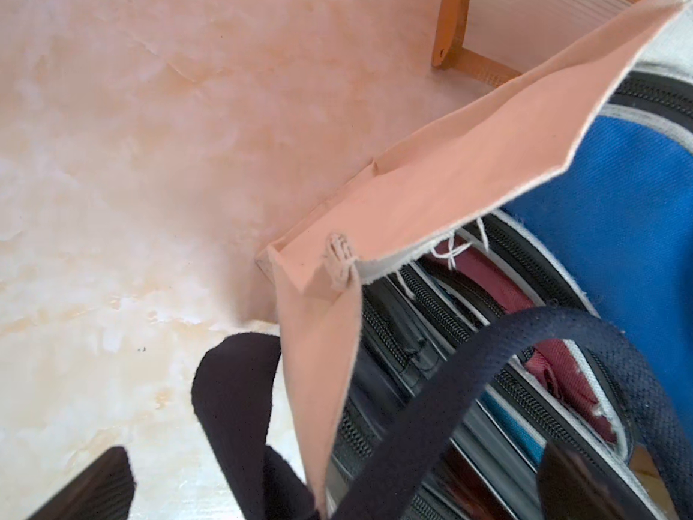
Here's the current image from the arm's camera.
**Estimate the camera's range to pixel [295, 140]. Report lengths in millimetres. Number only.**
351

**camera to pixel [3, 332] distance pls
Report lengths in millimetres. Number only.**
274

**Find the depth of pixel [74, 43]. Report lengths in millimetres. Number only.**
302

**Find the distance between pixel [3, 332] and pixel [126, 126]. Report lengths in millimetres. Number only.**
163

**How far from the camera would you say pixel [33, 257] is (millimetres)? Number only.**
283

**the depth at pixel [92, 280] (millimetres)? Number only.**
293

**Checking: how far is pixel [126, 126] from my camera right now (millimetres)? Number only.**
309

